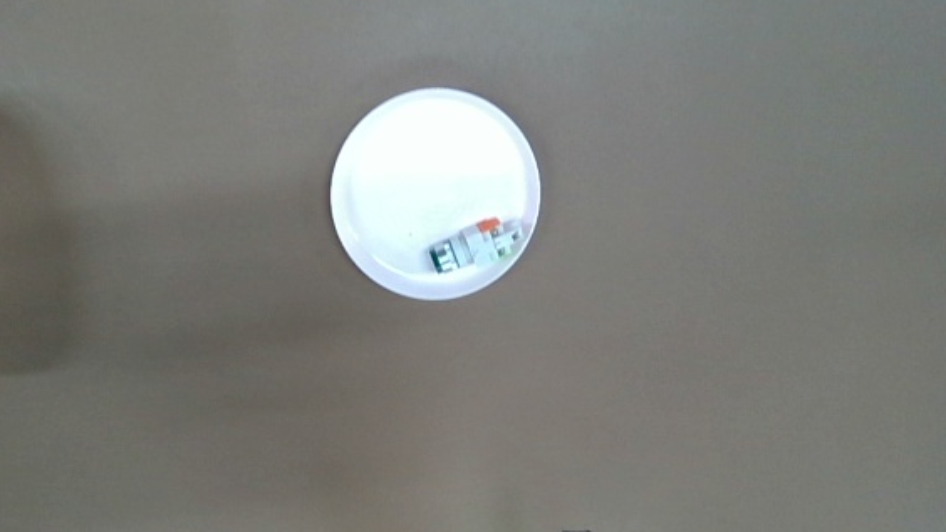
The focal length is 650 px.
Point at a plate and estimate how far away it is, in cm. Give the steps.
Pixel: (436, 163)
Edges: (435, 89), (435, 299)
Apparent span = 299 − 89 = 210 px
Real span ≈ 18.4 cm
Depth = focal length × real span ÷ apparent span = 650 × 18.4 ÷ 210 = 57.0 cm
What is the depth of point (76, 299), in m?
0.606
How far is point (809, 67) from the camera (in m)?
0.561
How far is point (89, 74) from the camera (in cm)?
54.5
